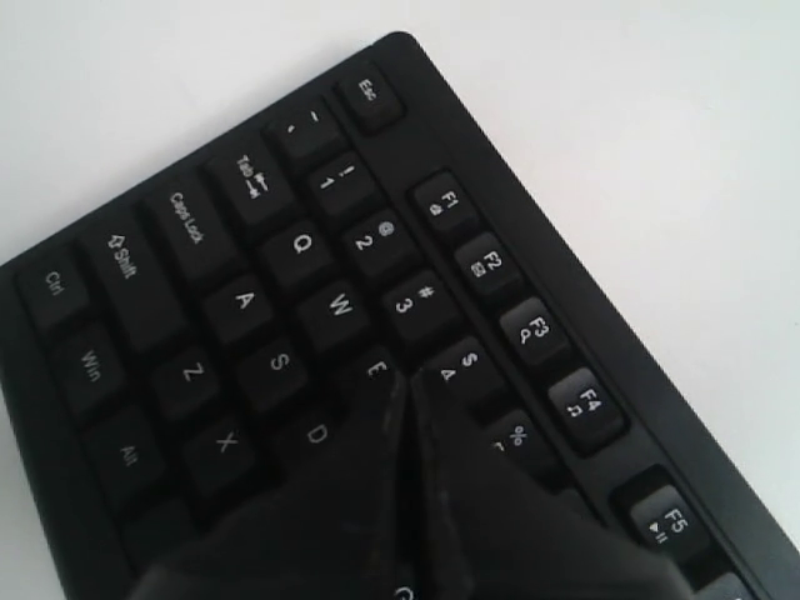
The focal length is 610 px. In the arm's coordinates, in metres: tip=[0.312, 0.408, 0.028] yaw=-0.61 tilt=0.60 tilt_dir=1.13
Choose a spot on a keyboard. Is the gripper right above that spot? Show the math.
Keyboard: at (351, 240)
Going straight down, the gripper lands at: (412, 445)
Offset right in the picture ≈ -0.015 m
Offset up in the picture ≈ 0.048 m
Picture right, in the arm's axes = (cos(yaw), sin(yaw)) = (cos(-0.61), sin(-0.61)) = (0.820, -0.573)
Picture up, in the arm's axes = (-sin(yaw), cos(yaw)) = (0.573, 0.820)
Move = offset right × picture right + offset up × picture up = -0.015 × (0.820, -0.573) + 0.048 × (0.573, 0.820) = (0.015, 0.048) m
New position = tip + move = (0.312, 0.408) + (0.015, 0.048) = (0.327, 0.456) m
Length of the move = √(0.015² + 0.048²) = 0.050 m
Lined up (within 0.02 m)? 0.050 ≥ 0.02, so no
